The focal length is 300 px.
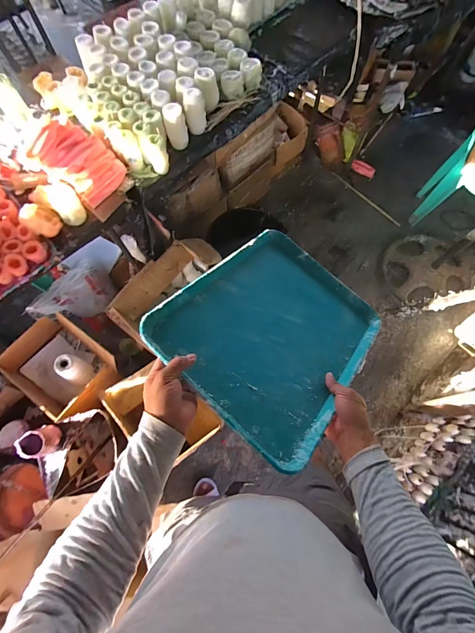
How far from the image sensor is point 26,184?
2.928ft

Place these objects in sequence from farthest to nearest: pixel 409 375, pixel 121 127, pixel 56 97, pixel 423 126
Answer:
pixel 423 126
pixel 409 375
pixel 56 97
pixel 121 127

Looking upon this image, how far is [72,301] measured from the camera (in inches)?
48.01

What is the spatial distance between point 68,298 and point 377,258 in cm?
146.3

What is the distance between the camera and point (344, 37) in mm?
1131

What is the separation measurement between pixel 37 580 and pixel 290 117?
6.318ft

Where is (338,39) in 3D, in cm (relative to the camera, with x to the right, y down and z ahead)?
(38.0, -103.8, 113.3)

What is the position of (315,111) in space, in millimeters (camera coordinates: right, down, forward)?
(403, -1061, 1564)

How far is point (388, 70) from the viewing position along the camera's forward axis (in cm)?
123.1

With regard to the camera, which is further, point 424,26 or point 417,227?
point 417,227

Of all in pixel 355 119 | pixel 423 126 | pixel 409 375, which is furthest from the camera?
pixel 423 126

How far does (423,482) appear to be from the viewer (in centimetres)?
113.5

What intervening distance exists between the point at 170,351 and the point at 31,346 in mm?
983

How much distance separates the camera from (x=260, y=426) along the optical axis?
481 mm

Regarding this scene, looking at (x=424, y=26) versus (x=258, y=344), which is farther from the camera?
(x=424, y=26)

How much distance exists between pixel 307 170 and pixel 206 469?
1.656m

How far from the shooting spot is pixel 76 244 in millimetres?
896

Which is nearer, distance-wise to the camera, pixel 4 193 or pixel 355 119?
pixel 4 193

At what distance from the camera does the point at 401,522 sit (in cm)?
40.2

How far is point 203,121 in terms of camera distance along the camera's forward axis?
0.975 metres

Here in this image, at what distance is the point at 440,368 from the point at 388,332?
0.264 m

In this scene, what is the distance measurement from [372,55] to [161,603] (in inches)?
84.11

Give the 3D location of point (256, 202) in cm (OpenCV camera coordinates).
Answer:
(11.1, -65.5, 174.2)
